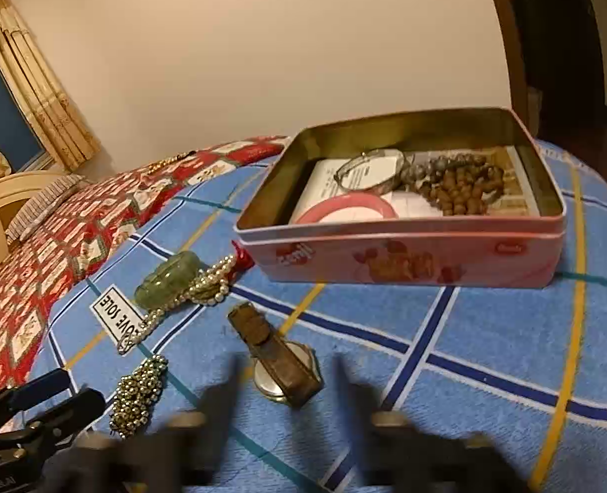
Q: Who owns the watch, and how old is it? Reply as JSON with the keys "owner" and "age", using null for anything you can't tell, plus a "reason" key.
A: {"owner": null, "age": null, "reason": "The photo doesn't show who owns the watch or how old it is."}
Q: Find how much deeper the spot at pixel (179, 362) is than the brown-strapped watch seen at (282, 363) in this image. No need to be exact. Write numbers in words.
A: four centimetres
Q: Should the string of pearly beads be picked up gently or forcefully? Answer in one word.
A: Gently
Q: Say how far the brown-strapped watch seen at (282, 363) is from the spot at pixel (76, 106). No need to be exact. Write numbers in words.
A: two hundred forty-eight centimetres
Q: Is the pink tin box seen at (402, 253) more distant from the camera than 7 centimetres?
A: yep
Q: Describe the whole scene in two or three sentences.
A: An open pink tin holding bangles and brown beads sits on a blue cloth with white, yellow and dark blue stripes. Strings of beads, a smooth green object and a watch lie on the cloth near it, with black gripper parts in the foreground. Behind them are a red patterned cover, a pale wall and a curtain.
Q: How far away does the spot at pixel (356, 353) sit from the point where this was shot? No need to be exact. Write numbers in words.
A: fifteen centimetres
